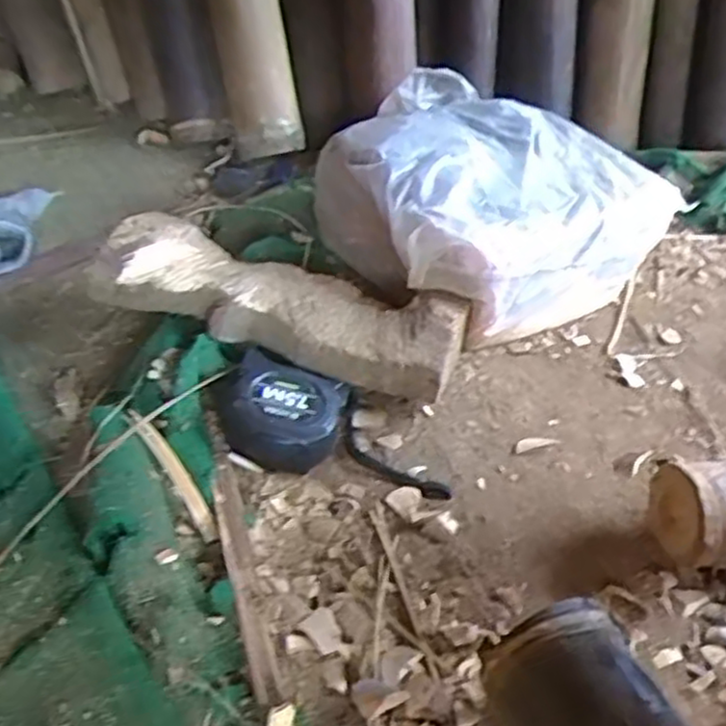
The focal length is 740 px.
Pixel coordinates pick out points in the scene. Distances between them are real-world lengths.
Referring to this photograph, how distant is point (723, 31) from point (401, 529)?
32.83 inches

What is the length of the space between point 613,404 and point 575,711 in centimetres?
31.6

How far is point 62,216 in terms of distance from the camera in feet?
2.430

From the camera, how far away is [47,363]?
0.585 meters

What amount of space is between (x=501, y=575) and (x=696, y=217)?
1.959 feet

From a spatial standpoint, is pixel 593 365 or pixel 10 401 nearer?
pixel 10 401

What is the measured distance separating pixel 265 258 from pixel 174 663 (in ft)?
1.218

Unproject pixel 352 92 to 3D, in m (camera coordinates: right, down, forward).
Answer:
(-0.014, -0.378, 1.039)

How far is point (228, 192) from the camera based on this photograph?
832mm

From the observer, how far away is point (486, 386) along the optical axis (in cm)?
61.4

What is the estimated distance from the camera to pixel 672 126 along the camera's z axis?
1.002 meters

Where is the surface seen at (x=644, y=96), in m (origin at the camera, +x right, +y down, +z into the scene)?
(0.375, -0.354, 0.988)

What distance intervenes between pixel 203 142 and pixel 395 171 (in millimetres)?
342

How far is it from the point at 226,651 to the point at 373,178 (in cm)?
39.6

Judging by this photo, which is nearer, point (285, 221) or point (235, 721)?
point (235, 721)

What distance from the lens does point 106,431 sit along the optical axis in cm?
48.9

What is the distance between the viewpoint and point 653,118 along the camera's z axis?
0.998 metres

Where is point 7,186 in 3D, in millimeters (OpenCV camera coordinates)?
(-386, -192, 806)

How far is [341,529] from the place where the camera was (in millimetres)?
493

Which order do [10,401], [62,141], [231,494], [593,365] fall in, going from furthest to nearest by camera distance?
1. [62,141]
2. [593,365]
3. [10,401]
4. [231,494]

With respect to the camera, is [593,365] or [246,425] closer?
[246,425]

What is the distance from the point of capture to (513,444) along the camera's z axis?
0.565 meters

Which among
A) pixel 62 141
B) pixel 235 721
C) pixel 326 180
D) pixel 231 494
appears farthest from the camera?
pixel 62 141
